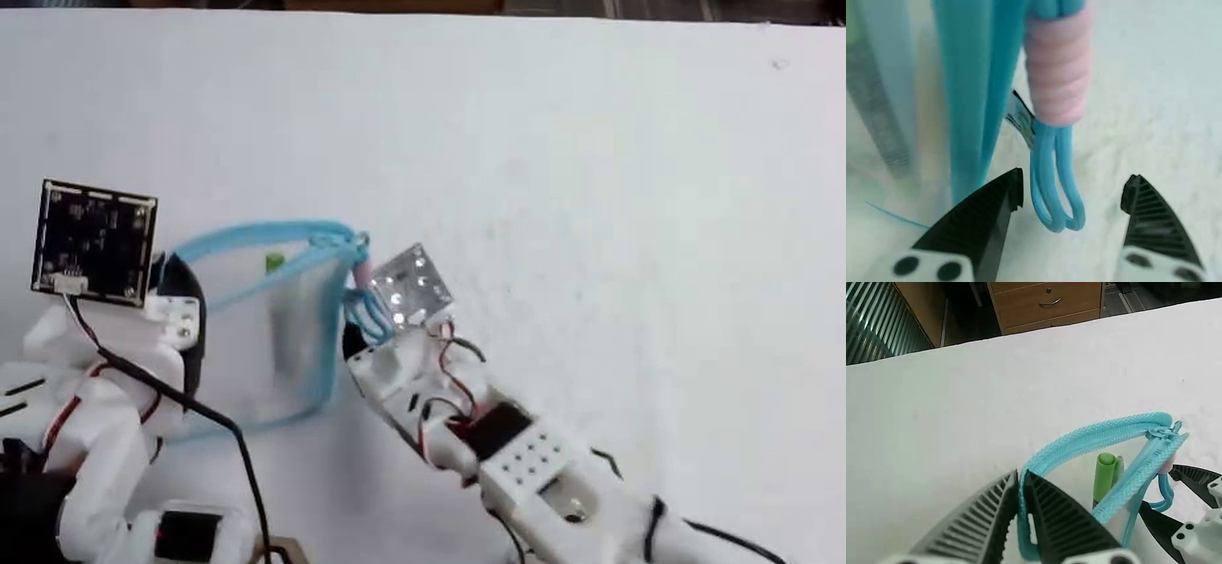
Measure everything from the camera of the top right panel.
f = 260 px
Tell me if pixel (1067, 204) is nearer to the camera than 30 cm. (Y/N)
Y

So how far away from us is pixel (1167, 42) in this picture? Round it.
approx. 25 cm

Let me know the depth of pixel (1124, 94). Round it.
approx. 22 cm

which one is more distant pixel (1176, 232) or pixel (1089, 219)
pixel (1089, 219)

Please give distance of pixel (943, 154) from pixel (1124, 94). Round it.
approx. 15 cm

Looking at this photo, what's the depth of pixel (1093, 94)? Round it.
approx. 22 cm

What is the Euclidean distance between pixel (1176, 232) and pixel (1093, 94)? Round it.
approx. 16 cm

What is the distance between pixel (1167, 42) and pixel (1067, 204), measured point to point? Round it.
approx. 18 cm

